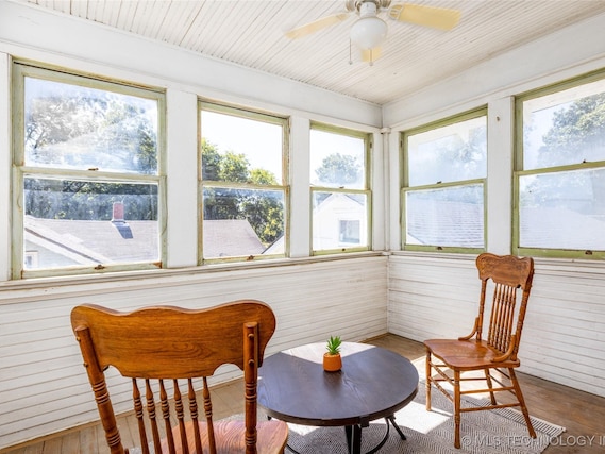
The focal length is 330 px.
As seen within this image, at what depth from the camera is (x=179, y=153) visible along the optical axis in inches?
114

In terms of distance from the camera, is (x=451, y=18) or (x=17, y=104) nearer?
(x=451, y=18)

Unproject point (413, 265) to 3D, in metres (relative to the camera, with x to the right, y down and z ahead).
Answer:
(1.33, 0.46, 3.95)

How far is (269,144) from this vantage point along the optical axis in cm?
349

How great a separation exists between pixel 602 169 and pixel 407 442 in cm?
254

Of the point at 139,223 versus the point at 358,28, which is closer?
the point at 358,28

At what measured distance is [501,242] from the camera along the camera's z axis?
3146mm

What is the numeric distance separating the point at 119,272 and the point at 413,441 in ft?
7.90

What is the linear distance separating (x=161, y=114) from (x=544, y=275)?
359 centimetres

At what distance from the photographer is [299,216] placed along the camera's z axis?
3.61 metres

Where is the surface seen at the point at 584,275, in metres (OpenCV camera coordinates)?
(2.29, 0.40, 2.61)

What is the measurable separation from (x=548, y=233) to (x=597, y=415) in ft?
4.62

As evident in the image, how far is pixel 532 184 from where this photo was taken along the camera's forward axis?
2957 millimetres

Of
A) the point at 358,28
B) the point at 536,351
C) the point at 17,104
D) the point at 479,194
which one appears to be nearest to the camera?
the point at 358,28

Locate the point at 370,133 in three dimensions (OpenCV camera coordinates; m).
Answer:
(0.88, -1.21, 4.26)

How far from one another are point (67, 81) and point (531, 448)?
13.0 feet

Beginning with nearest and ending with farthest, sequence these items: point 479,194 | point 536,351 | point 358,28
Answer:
point 358,28
point 536,351
point 479,194

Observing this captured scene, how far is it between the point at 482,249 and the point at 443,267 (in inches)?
17.3

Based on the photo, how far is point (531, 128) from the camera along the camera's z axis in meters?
2.99

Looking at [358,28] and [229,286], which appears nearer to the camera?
[358,28]

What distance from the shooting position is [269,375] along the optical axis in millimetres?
1888

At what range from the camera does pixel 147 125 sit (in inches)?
111

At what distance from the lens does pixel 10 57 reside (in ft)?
7.48
